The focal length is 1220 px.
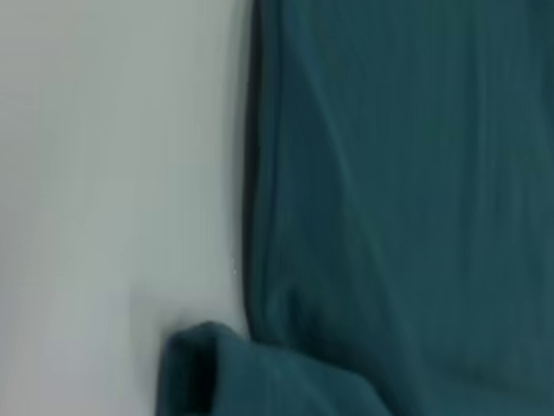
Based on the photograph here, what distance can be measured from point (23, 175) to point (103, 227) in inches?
0.97

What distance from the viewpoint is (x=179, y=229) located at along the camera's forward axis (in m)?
0.258

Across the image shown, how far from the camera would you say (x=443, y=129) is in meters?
0.448

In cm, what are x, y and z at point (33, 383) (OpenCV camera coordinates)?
(-4.1, 2.9, 20.4)

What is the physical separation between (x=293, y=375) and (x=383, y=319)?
0.034m

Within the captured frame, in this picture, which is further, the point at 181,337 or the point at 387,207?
the point at 387,207

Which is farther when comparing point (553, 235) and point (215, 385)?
point (553, 235)

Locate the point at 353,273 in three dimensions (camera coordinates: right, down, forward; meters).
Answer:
(0.017, 0.015, 0.279)

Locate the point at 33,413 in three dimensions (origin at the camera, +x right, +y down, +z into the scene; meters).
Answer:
(-0.040, 0.034, 0.202)

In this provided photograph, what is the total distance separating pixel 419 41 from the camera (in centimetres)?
44.5

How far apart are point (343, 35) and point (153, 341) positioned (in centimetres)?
15.8

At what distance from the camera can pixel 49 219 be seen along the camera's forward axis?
21.6cm

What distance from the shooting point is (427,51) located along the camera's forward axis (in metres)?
0.453

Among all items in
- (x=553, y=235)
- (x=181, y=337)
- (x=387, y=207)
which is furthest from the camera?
(x=553, y=235)

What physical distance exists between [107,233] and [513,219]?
311mm

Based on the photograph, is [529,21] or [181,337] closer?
[181,337]

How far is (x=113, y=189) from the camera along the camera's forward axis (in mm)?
237

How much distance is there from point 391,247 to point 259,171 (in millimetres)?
93

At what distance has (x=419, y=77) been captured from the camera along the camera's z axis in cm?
43.6

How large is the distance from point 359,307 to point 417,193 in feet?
0.432

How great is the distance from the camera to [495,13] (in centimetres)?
56.8

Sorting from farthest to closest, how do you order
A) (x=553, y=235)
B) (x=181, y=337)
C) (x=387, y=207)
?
(x=553, y=235)
(x=387, y=207)
(x=181, y=337)

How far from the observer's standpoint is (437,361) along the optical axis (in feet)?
1.272
